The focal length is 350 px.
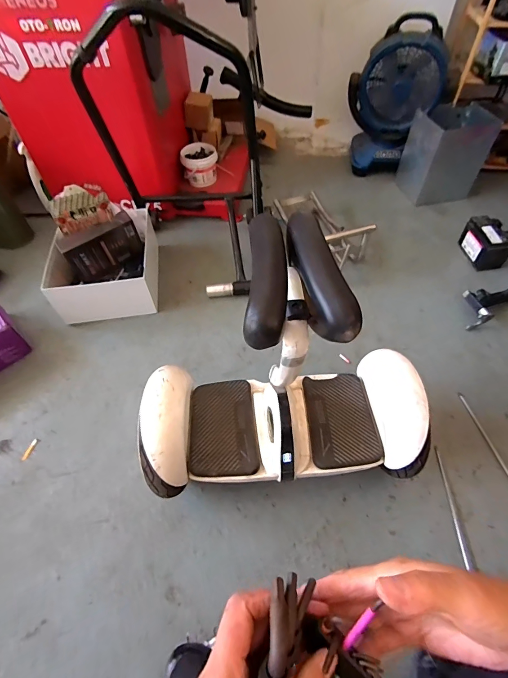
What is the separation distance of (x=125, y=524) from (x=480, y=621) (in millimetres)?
704

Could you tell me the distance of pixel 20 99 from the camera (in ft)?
3.630

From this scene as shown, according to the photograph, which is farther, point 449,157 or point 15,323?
point 449,157

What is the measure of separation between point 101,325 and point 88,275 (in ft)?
0.504

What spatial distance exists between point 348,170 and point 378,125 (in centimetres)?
19.9

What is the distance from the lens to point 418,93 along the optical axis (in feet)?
4.288

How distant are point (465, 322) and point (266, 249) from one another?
2.932ft

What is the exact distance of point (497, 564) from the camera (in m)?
0.670

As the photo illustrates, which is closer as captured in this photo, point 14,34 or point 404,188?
point 14,34

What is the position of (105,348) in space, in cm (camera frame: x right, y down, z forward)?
(-43.7, 2.8, 101.6)

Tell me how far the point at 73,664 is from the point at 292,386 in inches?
25.22

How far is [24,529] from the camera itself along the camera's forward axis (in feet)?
2.435

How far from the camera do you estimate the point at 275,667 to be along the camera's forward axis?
0.224 meters

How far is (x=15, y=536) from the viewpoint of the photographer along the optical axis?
0.734 meters

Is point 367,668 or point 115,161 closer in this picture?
point 367,668

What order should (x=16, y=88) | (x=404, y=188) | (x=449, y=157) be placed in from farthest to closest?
(x=404, y=188)
(x=449, y=157)
(x=16, y=88)

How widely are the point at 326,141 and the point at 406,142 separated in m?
0.424

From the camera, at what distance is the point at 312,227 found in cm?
39.4

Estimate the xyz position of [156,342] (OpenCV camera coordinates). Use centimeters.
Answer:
(-28.8, 1.1, 102.3)

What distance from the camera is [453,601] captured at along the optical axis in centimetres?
21.6

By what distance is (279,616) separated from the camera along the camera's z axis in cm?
24.0

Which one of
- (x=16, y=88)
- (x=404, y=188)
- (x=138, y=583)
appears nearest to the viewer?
(x=138, y=583)

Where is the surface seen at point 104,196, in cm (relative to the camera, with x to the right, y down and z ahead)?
(-45.0, -42.7, 103.6)
